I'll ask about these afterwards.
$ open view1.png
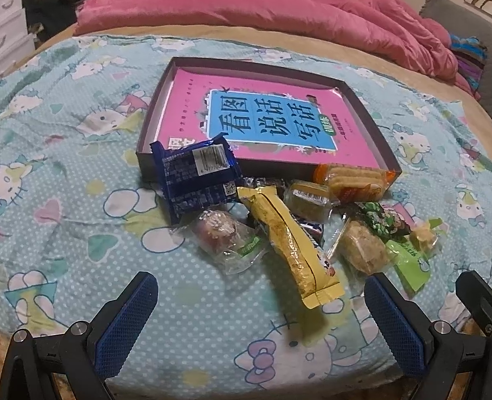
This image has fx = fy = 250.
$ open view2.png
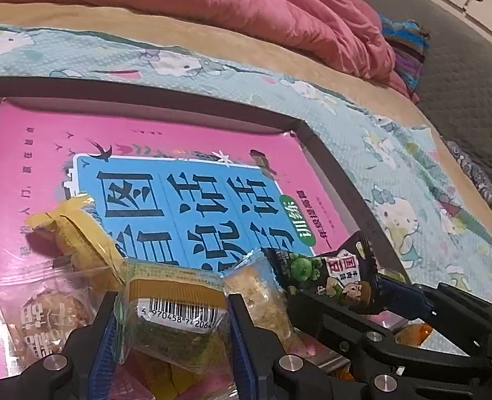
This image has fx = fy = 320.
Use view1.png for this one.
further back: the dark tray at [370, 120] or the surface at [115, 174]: the dark tray at [370, 120]
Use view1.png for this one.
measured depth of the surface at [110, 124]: 28 centimeters
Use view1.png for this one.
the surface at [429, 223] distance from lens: 23 centimeters
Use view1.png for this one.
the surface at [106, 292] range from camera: 17 centimeters
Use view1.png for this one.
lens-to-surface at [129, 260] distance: 19 centimeters
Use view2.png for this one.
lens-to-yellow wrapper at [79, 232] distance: 13 centimeters
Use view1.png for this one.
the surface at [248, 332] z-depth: 18 centimeters
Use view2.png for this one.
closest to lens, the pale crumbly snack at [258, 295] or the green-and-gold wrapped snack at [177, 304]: the green-and-gold wrapped snack
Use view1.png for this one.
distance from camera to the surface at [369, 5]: 78 centimeters
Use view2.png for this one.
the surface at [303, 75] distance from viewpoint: 58 centimeters
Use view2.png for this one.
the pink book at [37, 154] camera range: 17 centimeters
